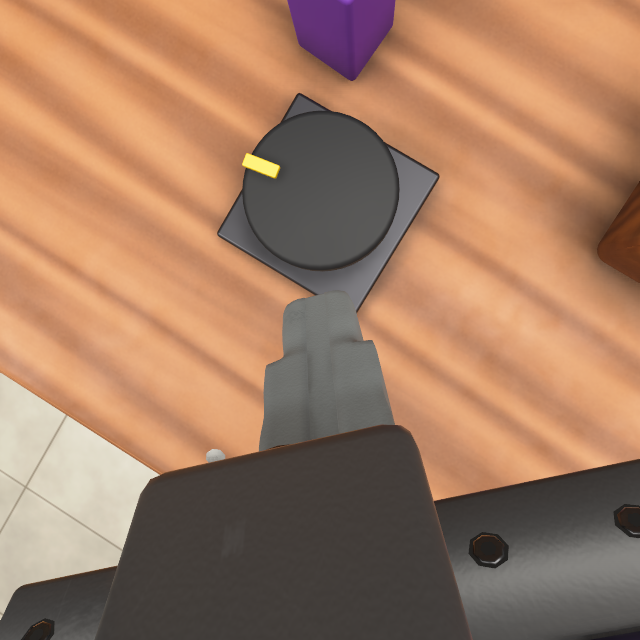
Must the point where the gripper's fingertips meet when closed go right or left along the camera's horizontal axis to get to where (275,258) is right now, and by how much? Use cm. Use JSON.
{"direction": "left", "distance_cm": 3.3}

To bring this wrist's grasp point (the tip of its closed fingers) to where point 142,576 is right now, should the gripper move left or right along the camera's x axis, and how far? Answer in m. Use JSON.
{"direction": "left", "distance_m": 0.018}

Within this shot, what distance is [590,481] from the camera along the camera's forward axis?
0.221 feet

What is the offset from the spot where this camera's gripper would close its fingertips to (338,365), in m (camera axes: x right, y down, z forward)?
(0.002, 0.007, -0.041)

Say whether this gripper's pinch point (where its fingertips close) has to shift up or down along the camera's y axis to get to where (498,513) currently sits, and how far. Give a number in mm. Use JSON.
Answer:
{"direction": "down", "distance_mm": 21}

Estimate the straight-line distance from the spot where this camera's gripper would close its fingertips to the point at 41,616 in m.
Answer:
0.103

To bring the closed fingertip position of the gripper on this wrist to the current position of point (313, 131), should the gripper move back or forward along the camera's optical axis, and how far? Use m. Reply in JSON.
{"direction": "forward", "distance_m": 0.148}

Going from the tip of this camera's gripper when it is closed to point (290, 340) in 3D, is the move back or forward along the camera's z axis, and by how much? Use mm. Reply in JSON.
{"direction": "back", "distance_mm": 25}

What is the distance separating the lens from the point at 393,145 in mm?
363

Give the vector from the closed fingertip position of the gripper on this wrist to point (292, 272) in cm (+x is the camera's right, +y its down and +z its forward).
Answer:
(-2.1, -3.7, 20.3)

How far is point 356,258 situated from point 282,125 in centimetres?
9.1

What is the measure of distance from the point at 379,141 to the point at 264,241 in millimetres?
91

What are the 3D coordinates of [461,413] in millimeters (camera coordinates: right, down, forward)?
(101, 67, 367)

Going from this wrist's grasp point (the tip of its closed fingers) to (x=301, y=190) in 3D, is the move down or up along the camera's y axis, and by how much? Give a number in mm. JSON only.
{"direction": "up", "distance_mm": 82}

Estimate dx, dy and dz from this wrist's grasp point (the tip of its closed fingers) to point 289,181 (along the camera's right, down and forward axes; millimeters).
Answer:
(-20, -87, 150)

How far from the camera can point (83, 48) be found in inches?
14.96

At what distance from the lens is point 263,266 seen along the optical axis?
375 mm

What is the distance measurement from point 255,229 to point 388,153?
3.60 inches

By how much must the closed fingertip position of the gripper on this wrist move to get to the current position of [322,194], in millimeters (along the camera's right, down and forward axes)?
(0, -79, 149)

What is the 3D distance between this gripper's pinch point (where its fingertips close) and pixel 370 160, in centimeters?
17.8
